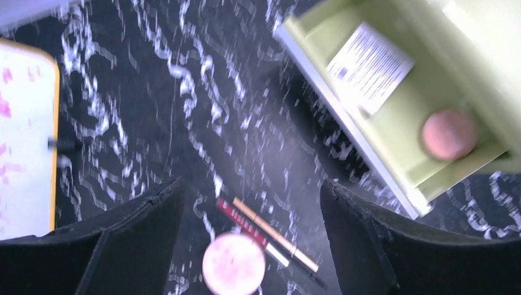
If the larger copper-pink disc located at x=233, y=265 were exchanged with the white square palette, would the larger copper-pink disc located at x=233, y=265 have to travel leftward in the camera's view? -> No
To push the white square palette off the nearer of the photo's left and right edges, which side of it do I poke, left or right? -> Left
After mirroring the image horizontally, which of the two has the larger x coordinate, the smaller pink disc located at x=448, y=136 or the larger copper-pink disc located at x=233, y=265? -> The larger copper-pink disc
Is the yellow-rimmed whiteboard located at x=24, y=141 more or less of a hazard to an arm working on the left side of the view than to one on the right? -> More
